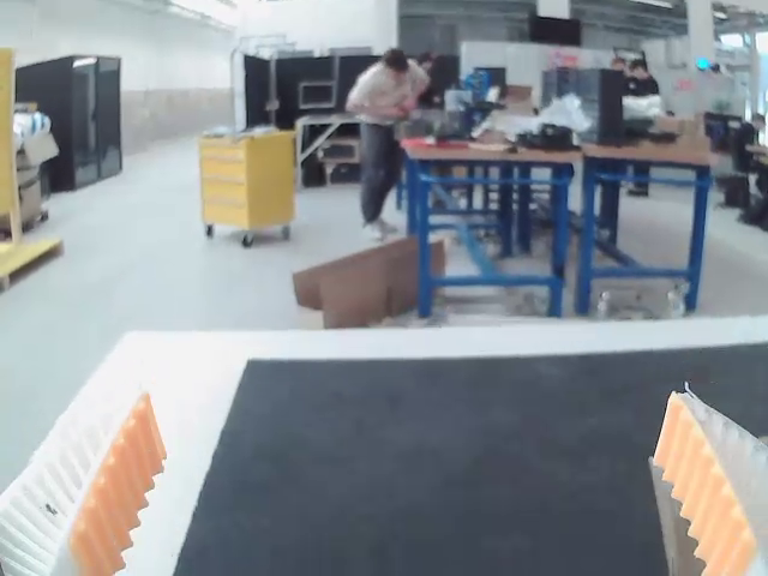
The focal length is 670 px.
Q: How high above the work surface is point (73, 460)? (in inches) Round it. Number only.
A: 14
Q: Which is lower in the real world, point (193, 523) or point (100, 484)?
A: point (193, 523)
